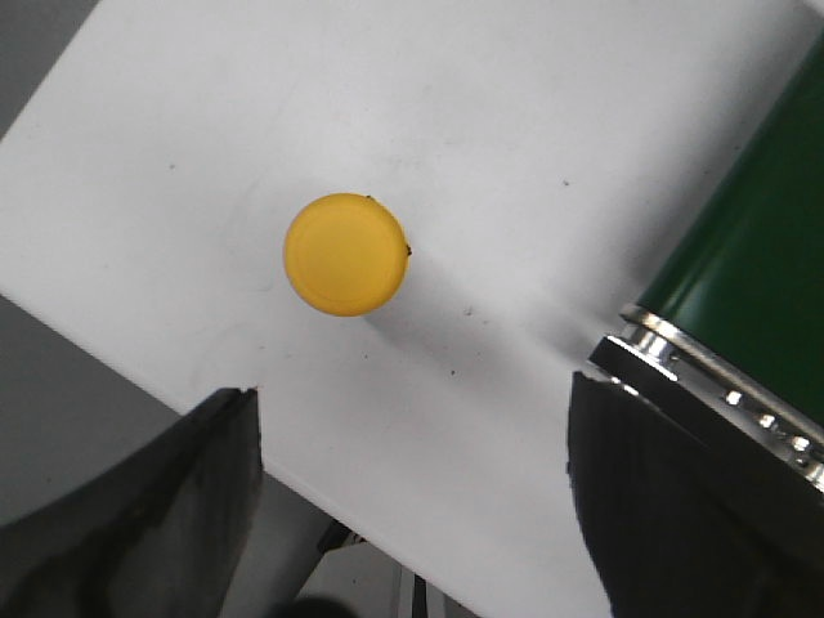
Can you tell whether the yellow button located at (344,250) is broader than 2 centimetres?
Options: Yes | No
Answer:
Yes
What's the z-distance of the yellow button located at (344,250) from the camera?
Options: 19.2 centimetres | 34.7 centimetres
Answer:
19.2 centimetres
